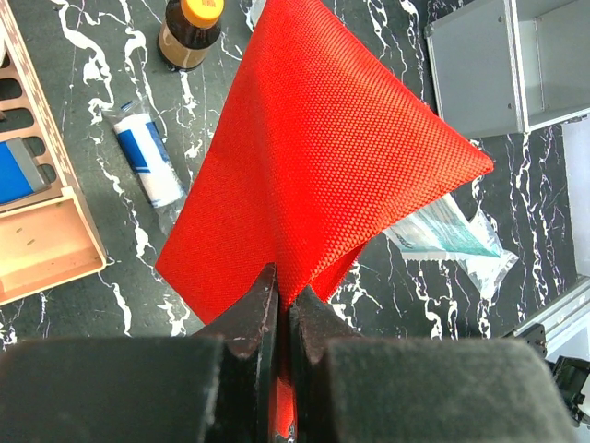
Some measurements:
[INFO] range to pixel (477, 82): 43.3 centimetres
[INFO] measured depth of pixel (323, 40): 13.6 centimetres
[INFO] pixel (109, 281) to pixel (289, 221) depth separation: 22.2 centimetres
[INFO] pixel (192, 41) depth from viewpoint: 29.0 centimetres
